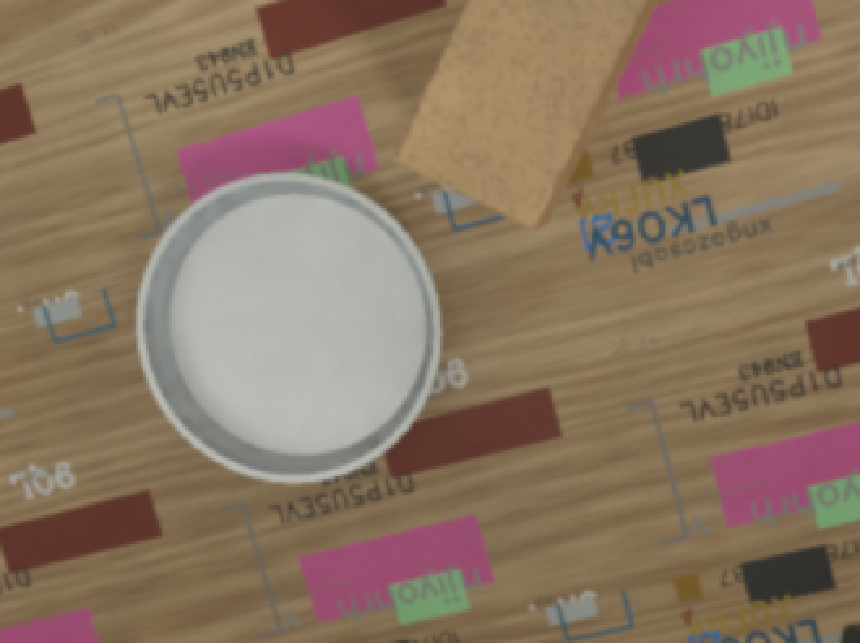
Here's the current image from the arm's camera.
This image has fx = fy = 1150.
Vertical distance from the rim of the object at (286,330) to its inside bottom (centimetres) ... 1.4
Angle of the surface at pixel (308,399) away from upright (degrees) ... 90
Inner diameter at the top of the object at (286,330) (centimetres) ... 10.3
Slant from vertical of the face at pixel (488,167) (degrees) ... 90
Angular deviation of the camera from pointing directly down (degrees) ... 10
